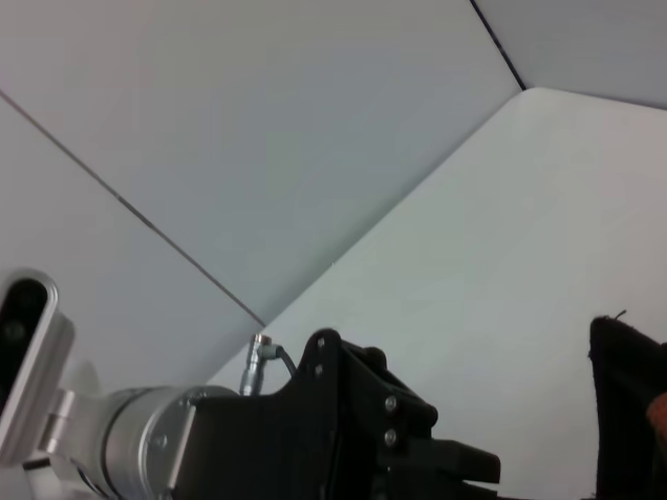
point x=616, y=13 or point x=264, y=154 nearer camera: point x=616, y=13
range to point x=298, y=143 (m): 0.66
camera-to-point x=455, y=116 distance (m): 0.71
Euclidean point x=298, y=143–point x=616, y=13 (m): 0.31
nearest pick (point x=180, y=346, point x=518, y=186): point x=518, y=186
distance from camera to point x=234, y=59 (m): 0.60
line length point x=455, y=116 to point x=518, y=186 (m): 0.15
